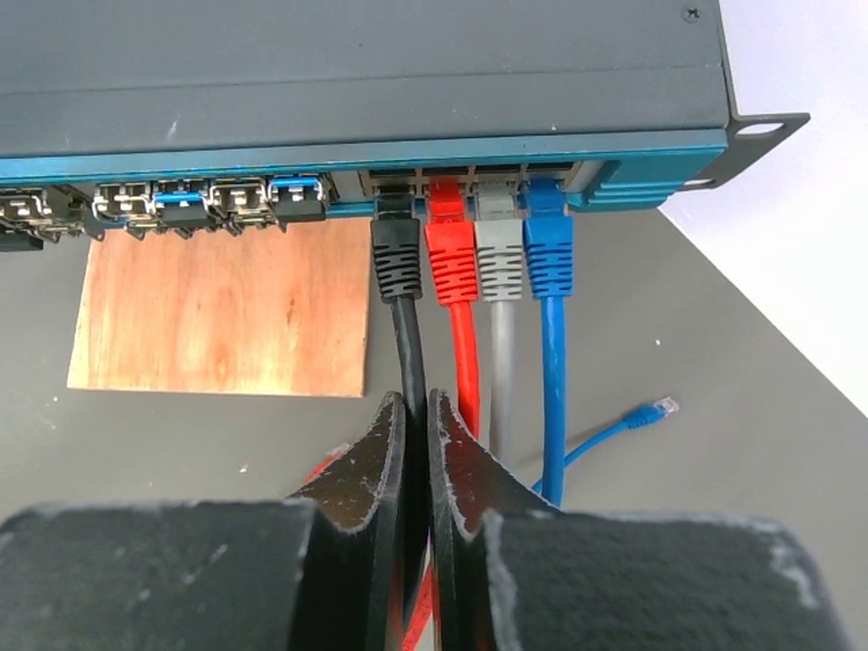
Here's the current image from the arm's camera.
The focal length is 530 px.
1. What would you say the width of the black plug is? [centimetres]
1.3
